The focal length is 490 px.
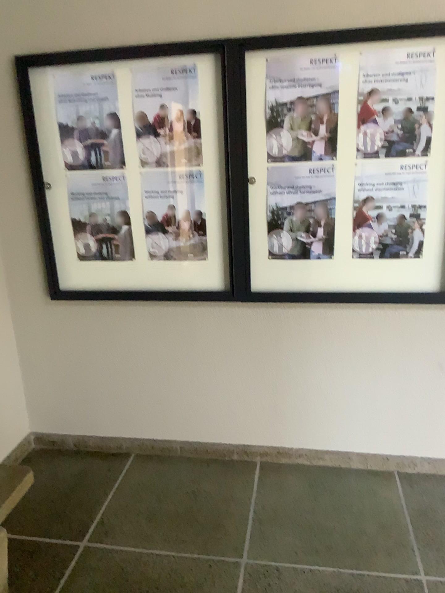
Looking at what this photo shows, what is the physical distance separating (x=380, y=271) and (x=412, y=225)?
9.7 inches

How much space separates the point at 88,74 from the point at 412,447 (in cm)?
234

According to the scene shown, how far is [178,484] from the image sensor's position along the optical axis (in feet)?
7.91

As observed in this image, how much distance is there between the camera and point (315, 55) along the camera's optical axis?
2016 millimetres

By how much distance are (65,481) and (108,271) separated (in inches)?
42.2

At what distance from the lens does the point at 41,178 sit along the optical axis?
236 centimetres

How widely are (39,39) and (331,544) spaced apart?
249 centimetres

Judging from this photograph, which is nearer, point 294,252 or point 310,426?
point 294,252

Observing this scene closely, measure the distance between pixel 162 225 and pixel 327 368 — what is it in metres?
1.06

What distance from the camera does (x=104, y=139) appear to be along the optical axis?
7.41 ft

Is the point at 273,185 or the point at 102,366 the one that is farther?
the point at 102,366

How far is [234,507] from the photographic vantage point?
224 centimetres

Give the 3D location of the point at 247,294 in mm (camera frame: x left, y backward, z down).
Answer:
(-127, -2367, 20)

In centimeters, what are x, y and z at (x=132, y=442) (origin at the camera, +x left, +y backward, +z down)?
(49, -269, 83)

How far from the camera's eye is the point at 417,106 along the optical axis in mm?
2006

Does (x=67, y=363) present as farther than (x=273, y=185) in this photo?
Yes

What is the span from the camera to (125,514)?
222cm

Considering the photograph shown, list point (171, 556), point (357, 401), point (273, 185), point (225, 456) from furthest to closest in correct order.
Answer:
point (225, 456) → point (357, 401) → point (273, 185) → point (171, 556)

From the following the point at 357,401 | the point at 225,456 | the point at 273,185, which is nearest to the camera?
the point at 273,185

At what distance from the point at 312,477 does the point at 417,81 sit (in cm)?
184

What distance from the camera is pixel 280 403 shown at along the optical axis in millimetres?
2502

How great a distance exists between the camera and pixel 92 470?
2535 mm

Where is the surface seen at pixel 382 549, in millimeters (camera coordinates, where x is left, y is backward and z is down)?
(-644, -1974, 1037)
